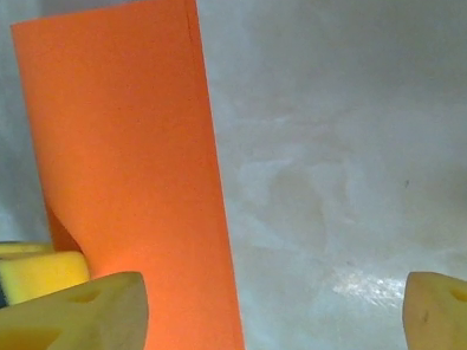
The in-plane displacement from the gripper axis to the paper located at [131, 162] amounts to 5.5 centimetres left and 2.1 centimetres down.
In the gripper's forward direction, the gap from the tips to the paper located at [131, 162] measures 8.7 centimetres.
